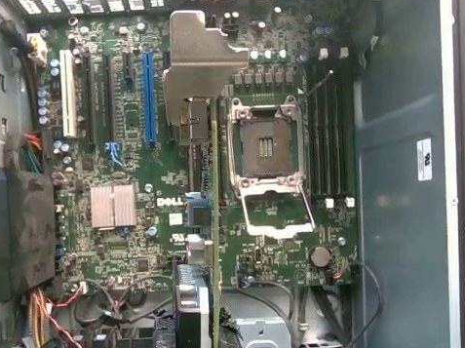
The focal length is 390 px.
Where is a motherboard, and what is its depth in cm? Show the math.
Position in the image: (135, 185)
Edges: (54, 145), (351, 134)
Apparent size = √((351 - 54)² + (145 - 134)²) = 297 px
Actual size ≈ 30.2 cm
Depth = focal length × actual size / apparent size = 390 × 30.2 / 297 = 39.7 cm
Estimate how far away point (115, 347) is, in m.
0.327
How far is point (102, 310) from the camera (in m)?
0.396
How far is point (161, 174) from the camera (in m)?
0.394
